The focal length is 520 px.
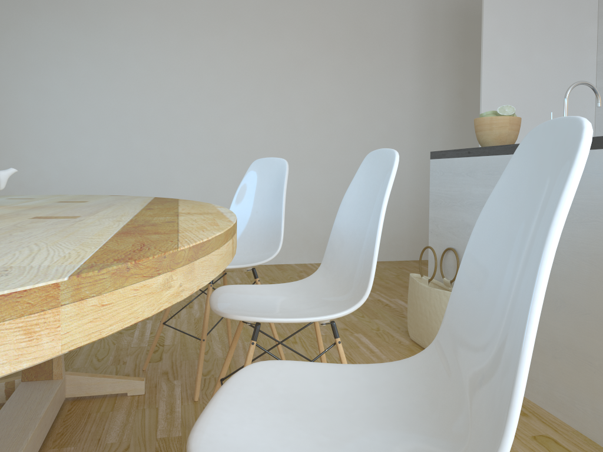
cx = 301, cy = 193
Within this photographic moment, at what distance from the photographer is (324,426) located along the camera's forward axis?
2.54ft

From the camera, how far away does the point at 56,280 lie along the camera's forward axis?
45 centimetres

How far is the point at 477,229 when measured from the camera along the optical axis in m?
0.88

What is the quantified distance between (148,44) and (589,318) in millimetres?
3970

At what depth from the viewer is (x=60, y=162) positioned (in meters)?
4.35

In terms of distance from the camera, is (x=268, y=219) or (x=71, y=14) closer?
(x=268, y=219)

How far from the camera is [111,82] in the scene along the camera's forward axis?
4.42 meters

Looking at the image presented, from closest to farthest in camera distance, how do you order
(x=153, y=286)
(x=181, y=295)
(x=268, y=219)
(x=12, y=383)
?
(x=153, y=286)
(x=181, y=295)
(x=12, y=383)
(x=268, y=219)

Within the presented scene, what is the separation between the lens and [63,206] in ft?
4.81

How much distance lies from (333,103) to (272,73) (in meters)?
0.62

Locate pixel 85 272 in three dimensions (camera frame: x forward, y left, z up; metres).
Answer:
(0.49, 0.20, -0.07)

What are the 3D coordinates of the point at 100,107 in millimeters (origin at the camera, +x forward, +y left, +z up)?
(4407, 1695, 725)

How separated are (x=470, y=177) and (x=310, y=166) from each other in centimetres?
262

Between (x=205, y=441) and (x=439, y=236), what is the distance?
82.1 inches

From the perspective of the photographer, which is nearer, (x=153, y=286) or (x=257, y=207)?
(x=153, y=286)

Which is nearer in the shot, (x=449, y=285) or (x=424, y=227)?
(x=449, y=285)

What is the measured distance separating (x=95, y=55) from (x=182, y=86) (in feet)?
2.44

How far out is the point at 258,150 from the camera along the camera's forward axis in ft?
15.5

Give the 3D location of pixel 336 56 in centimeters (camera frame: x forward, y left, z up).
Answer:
(486, -33, 127)

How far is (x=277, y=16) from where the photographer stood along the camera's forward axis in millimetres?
4722

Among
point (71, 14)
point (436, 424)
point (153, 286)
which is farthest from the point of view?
point (71, 14)

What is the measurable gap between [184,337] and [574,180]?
7.71 ft

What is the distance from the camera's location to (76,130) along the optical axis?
4.37 meters
